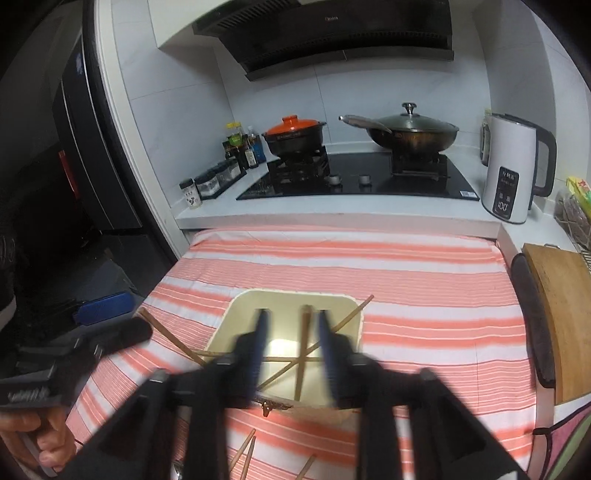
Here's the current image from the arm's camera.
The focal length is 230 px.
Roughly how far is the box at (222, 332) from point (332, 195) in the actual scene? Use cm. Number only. 48.4
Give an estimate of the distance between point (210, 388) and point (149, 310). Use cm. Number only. 55.5
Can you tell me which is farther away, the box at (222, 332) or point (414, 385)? box at (222, 332)
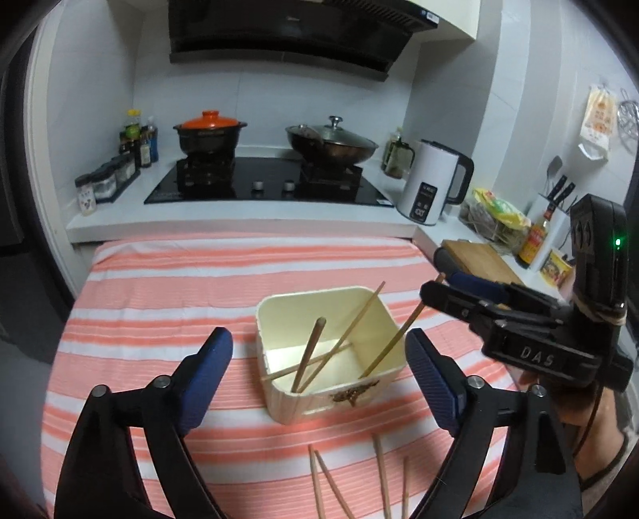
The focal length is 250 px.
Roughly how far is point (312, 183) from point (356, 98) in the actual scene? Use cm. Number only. 54.2
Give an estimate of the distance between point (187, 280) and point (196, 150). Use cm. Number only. 45.6
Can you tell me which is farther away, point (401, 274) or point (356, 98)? point (356, 98)
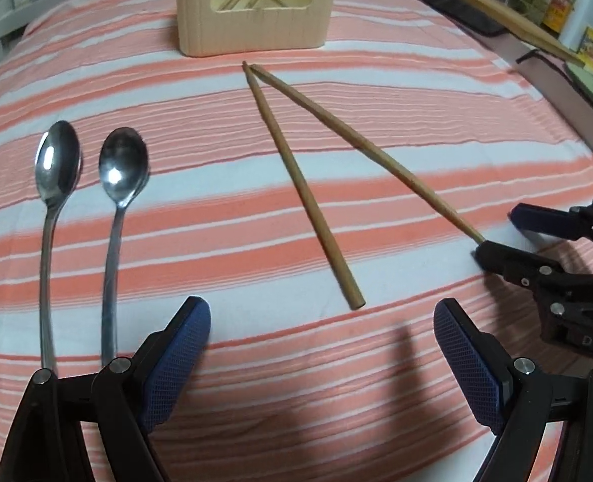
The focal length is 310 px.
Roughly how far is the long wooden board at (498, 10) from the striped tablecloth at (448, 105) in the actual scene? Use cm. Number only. 33.2
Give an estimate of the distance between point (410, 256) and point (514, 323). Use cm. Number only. 7.7
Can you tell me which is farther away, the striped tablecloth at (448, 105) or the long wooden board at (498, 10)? long wooden board
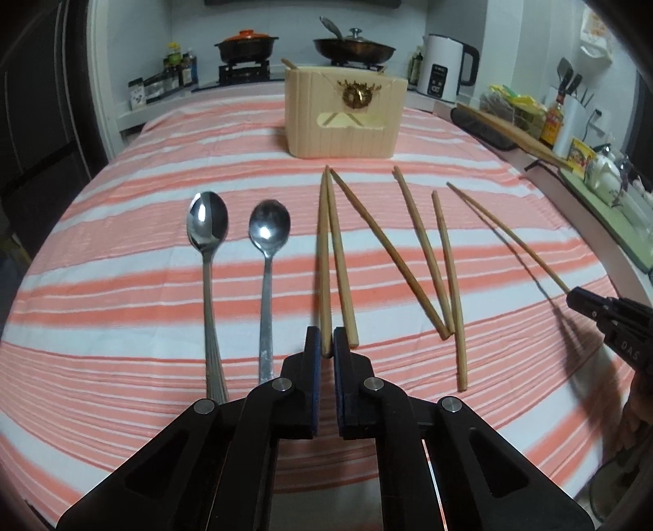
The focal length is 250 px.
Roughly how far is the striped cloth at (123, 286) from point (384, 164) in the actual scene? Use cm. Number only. 34.4
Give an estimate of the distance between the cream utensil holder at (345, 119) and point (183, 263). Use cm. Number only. 26.1
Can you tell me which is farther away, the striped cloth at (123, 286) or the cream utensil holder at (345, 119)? cream utensil holder
